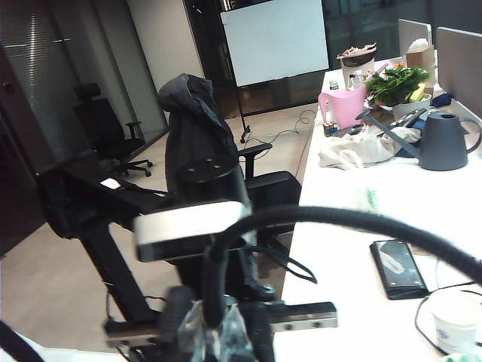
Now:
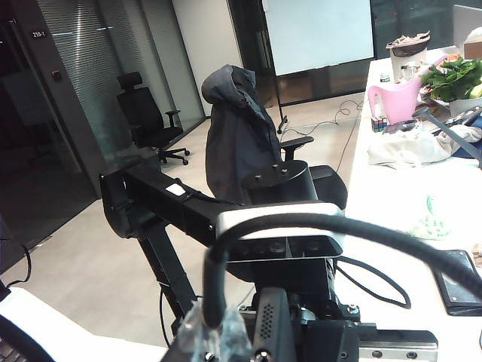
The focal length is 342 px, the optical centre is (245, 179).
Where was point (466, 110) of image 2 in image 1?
[407, 114]
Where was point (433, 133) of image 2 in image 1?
[378, 136]
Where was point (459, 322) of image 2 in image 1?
[397, 305]
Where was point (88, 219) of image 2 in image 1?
[45, 236]
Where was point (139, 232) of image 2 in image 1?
[80, 232]
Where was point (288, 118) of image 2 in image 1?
[250, 128]
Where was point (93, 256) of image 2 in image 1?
[51, 273]
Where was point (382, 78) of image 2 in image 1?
[331, 85]
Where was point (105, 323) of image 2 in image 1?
[64, 342]
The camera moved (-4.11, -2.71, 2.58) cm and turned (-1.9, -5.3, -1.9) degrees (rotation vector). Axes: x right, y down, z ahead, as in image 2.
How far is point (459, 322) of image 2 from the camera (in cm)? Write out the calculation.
In image 1: (397, 305)
Lens distortion: small
Without the rotation = (397, 305) rotated by (1.9, 5.3, 1.9) degrees = (430, 303)
Parallax in x = 430 - 459 = -29 px
Pixels from centre = 430 - 245 = 185 px
Depth = (focal length * move right - pixels from centre * move ahead) / parallax = (342 * (-4.11) - 185 * 2.58) / (-29) = (-1405.62 - 477.3) / (-29) = -1882.92 / (-29) = 64.9 cm
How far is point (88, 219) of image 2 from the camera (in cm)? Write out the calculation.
In image 1: (45, 236)
Lens distortion: small
Without the rotation = (45, 236) rotated by (1.9, 5.3, 1.9) degrees = (85, 216)
Parallax in x = 85 - 88 = -3 px, too small to triangulate
Depth ~ 354.2 cm
